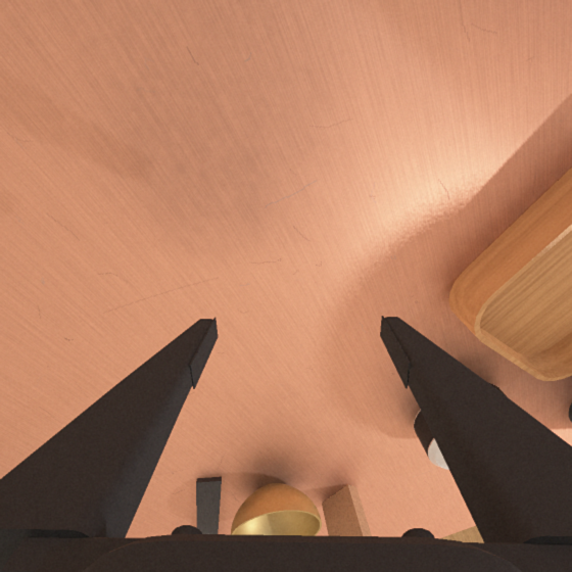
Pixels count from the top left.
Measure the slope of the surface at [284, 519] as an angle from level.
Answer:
roughly 48 degrees
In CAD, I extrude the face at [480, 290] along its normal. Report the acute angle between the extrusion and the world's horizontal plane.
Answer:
roughly 0 degrees
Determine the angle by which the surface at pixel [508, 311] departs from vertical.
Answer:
roughly 90 degrees
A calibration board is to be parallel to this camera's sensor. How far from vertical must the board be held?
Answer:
roughly 57 degrees
